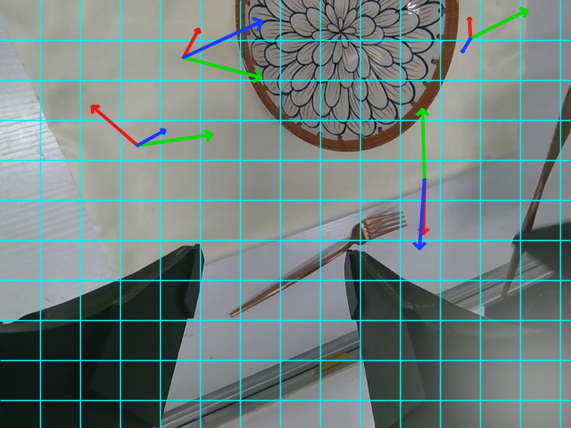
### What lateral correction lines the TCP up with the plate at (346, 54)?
The lateral shift required before the jaws line up with the plate at (346, 54) is 6.0cm to the right.

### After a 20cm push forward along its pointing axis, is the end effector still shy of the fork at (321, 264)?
no

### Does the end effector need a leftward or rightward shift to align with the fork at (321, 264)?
Measured against the claw, the fork at (321, 264) lies right.

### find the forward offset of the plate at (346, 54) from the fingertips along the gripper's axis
Projected onto the approach axis, the distance from the fingertips to the plate at (346, 54) comes to 23.6cm.

